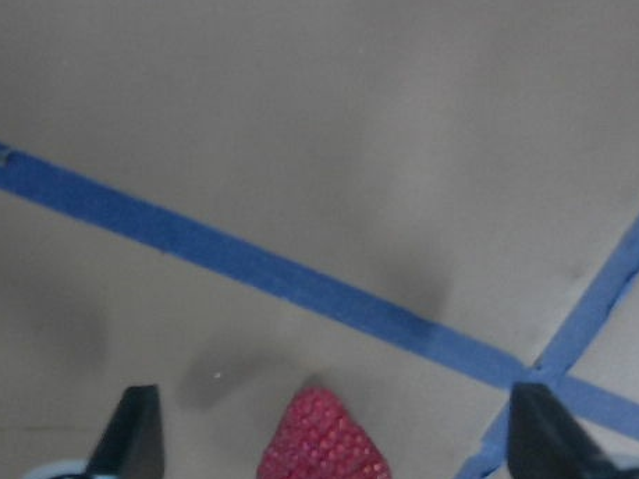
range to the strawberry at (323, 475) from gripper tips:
1.9 centimetres
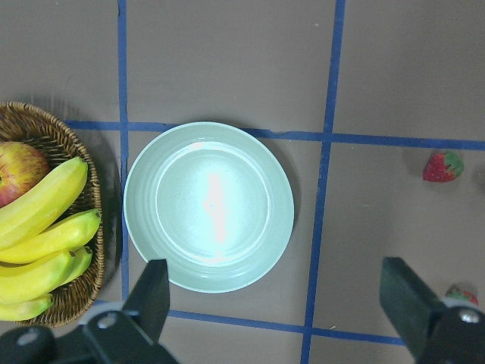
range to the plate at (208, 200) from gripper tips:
26.3 centimetres
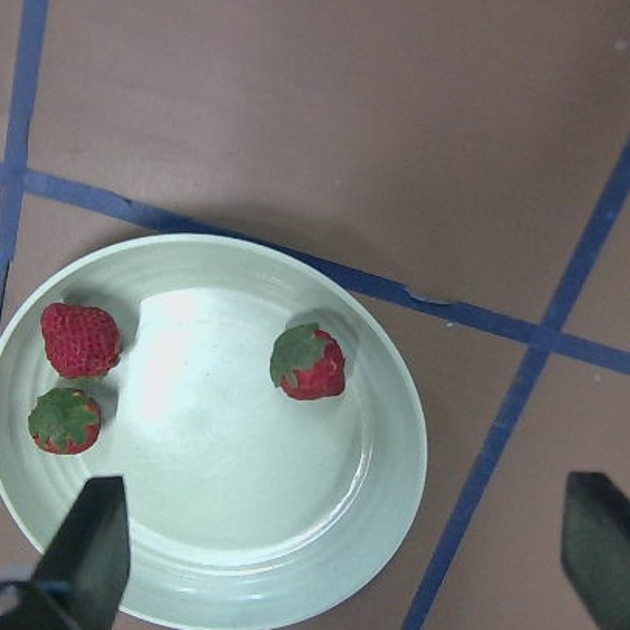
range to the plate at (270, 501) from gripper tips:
18.8 centimetres
